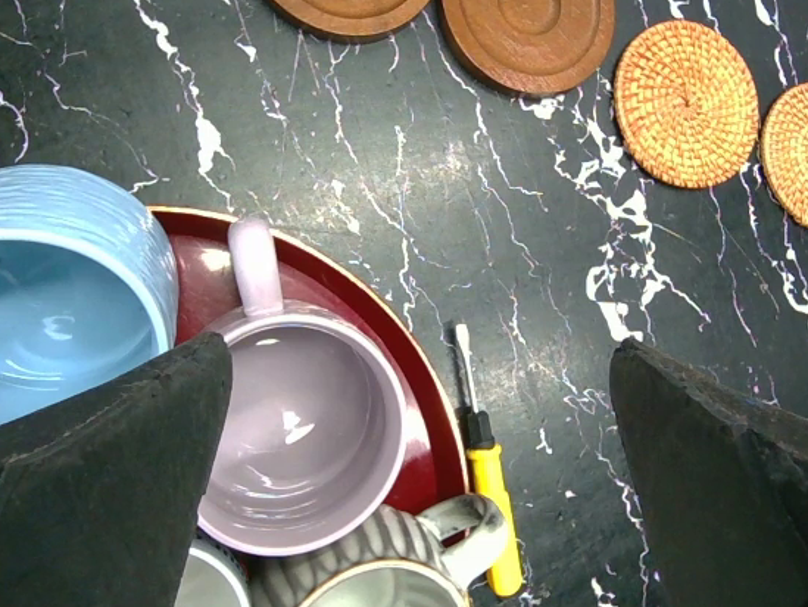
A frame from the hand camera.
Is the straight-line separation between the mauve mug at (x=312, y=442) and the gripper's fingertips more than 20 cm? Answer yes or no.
no
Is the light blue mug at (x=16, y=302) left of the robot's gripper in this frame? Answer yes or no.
yes
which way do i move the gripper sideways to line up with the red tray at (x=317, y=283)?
left
